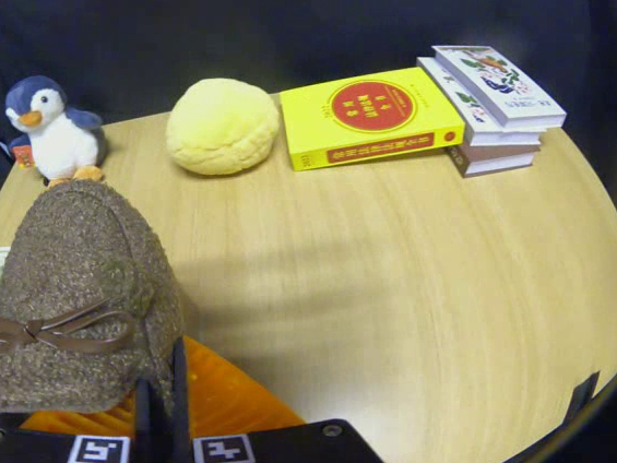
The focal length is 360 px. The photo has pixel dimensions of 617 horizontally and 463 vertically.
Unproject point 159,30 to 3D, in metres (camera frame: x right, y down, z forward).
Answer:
(-0.248, -0.442, 0.538)

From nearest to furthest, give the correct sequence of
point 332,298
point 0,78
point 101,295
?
1. point 101,295
2. point 332,298
3. point 0,78

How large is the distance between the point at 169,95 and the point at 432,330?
702 millimetres

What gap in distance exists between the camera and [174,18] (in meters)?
0.52

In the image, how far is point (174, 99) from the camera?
691 mm

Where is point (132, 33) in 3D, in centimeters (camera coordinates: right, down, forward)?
(-30.5, -44.5, 53.2)

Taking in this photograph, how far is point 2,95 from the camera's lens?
589mm

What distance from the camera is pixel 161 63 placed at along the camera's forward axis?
1.992 ft

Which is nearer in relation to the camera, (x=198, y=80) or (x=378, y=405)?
(x=378, y=405)

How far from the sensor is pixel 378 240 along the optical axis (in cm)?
44.3

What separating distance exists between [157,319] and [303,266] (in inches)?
11.95

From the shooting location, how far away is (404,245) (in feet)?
1.44

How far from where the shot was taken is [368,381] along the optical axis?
13.58 inches

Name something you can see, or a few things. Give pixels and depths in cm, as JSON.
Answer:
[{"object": "brown woolly shoe", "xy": [83, 281], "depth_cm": 11.5}, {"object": "yellow book", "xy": [367, 114], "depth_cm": 51.1}, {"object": "yellow bun-shaped cushion", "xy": [222, 126], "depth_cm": 43.6}, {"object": "wooden table", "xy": [394, 303], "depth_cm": 39.6}, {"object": "plush penguin", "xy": [56, 130], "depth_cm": 42.4}]

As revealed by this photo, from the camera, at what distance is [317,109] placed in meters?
0.53

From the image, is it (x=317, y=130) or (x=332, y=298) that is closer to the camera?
(x=332, y=298)

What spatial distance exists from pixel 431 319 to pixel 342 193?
22.2 centimetres

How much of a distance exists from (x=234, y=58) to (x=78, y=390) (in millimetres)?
701
